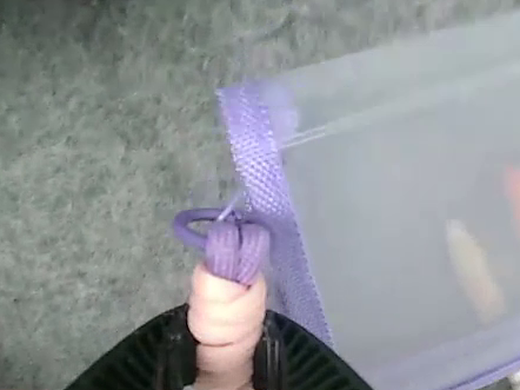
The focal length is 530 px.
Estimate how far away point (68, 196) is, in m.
0.186
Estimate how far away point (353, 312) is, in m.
0.209
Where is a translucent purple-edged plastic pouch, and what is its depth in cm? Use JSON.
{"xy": [371, 149], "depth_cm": 18.9}
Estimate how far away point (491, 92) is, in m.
0.187
